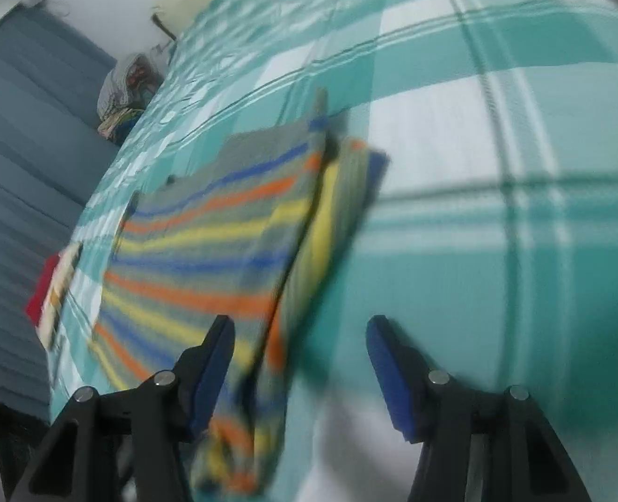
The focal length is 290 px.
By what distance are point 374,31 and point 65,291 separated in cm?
101.4

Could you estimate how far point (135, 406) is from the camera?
5.7cm

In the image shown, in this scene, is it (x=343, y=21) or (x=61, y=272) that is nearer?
(x=343, y=21)

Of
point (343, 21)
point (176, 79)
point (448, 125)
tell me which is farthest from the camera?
point (176, 79)

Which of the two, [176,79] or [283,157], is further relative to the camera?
[176,79]

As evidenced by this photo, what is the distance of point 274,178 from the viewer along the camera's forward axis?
177mm

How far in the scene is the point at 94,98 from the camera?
1570mm

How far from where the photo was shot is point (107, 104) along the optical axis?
156.2cm

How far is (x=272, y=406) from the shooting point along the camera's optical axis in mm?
116

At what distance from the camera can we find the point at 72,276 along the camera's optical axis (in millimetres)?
685

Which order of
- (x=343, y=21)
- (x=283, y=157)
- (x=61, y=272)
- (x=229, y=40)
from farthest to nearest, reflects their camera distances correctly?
(x=229, y=40) > (x=61, y=272) > (x=343, y=21) > (x=283, y=157)

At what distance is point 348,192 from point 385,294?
0.053m

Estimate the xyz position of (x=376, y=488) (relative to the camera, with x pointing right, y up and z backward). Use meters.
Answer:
(0.025, -0.084, -0.074)

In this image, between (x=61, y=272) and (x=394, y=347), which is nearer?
(x=394, y=347)

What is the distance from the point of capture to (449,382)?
0.223 feet

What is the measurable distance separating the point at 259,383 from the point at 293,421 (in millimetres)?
26

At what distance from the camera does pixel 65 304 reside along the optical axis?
2.026 ft

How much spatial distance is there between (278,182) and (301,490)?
0.543 ft

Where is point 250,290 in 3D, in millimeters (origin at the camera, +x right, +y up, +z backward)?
(-31, -22, -153)

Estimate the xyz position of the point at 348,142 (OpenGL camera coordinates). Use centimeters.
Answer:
(2.2, 5.9, -14.8)

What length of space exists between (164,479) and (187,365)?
0.043m

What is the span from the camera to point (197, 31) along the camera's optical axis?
3.530 ft

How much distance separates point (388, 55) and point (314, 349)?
7.55 inches
